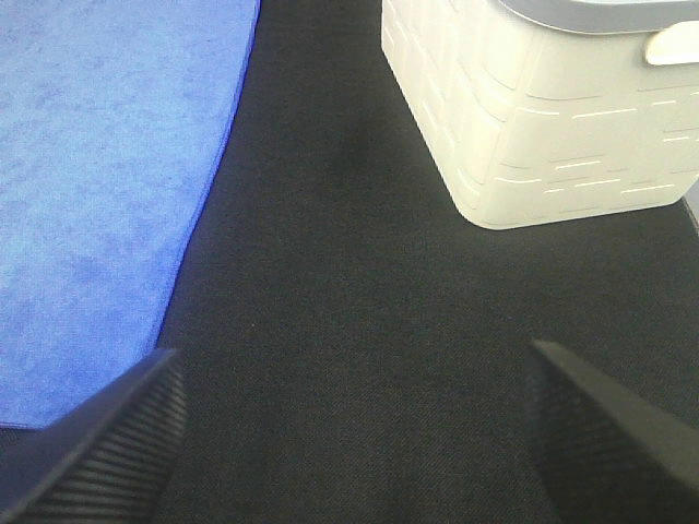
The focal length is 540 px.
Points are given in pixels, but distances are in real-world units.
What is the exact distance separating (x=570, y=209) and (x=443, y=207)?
10.5 centimetres

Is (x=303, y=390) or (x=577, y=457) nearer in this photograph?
(x=577, y=457)

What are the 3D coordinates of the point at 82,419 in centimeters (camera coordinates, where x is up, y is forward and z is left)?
(-2.7, 8.6, 4.1)

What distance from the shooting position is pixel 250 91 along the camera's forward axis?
1.888 ft

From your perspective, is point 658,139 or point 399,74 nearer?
point 658,139

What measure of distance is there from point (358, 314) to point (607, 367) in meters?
0.184

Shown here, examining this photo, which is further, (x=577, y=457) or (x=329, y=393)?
(x=329, y=393)

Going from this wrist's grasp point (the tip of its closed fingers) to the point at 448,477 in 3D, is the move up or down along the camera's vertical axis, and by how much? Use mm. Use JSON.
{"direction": "down", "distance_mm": 116}

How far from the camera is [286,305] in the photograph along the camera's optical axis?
416mm

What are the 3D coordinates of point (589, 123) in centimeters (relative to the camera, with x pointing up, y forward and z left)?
(8.1, 37.4, -16.3)

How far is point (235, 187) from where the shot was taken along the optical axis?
1.605ft

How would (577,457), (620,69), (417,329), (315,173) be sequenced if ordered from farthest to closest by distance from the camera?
(315,173) > (417,329) > (620,69) > (577,457)

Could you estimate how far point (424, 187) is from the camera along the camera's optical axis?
1.652 feet

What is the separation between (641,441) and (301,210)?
1.352 feet

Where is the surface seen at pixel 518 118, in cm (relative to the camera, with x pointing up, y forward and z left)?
(8.3, 36.3, -11.2)

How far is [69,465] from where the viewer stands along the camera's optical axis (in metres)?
0.073

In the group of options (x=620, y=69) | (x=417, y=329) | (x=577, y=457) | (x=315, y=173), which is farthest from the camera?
(x=315, y=173)

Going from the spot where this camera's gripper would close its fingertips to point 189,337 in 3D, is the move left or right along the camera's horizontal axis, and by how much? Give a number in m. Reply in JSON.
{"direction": "left", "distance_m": 0.115}

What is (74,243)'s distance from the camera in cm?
43.9

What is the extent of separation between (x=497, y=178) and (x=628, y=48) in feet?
0.405

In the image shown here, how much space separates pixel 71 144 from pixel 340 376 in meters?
0.335

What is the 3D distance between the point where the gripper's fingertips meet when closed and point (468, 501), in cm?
26.2

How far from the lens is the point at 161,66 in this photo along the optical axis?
59.2cm

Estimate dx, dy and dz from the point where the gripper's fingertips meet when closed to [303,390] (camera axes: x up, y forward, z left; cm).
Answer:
(-7.0, 25.4, 3.2)

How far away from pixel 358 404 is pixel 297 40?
44.3cm

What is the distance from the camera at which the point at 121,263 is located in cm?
43.0

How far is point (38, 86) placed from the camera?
558mm
